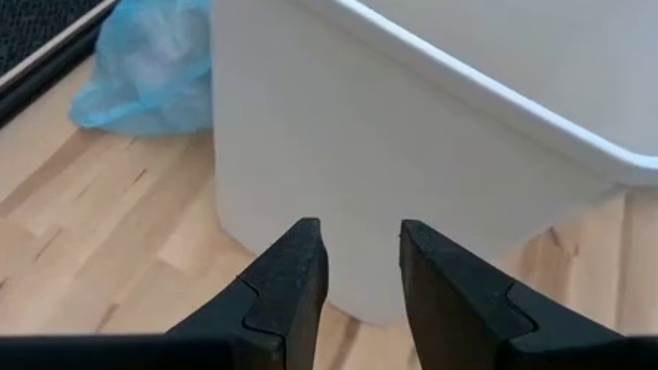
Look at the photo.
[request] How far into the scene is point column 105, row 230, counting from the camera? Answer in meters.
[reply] 0.394 m.
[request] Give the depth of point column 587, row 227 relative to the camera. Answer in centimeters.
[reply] 51.9 cm.
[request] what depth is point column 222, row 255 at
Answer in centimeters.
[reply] 40.6 cm.
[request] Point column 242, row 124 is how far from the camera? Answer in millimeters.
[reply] 278 mm.
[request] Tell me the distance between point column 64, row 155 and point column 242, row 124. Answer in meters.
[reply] 0.230 m.
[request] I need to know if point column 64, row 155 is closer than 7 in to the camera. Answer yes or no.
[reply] No.
